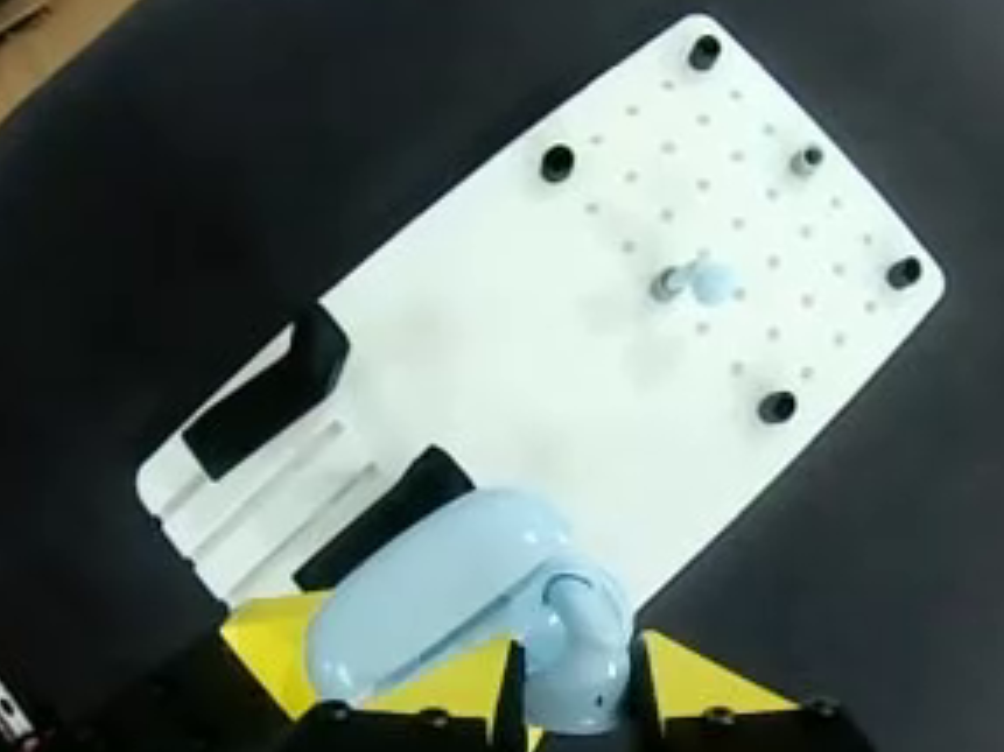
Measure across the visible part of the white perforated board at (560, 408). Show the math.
Actual size ≈ 15.8 cm
Edge pixels: (405, 231), (691, 558)
Size in pixels = sqrt((691 - 405)^2 + (558 - 231)^2) = 434 px
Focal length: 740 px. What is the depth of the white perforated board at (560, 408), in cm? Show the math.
Distance from the camera = focal length * actual size / size in pixels = 740 * 15.8 / 434 = 26.9 cm
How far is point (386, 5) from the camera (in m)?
0.276
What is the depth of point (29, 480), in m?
0.231
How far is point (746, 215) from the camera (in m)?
0.281
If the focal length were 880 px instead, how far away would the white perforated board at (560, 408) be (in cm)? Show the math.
Distance from the camera = focal length * actual size / size in pixels = 880 * 15.8 / 434 = 32.0 cm
